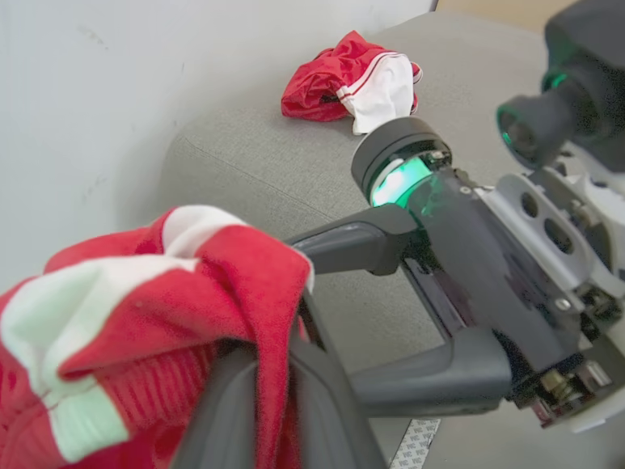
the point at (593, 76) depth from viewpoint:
9.2 cm.
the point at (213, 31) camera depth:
71.9 cm.
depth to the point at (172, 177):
59.6 cm.
